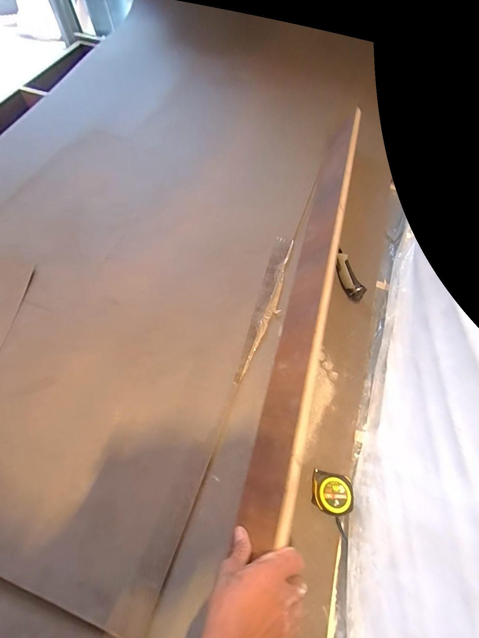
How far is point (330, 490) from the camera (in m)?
0.468
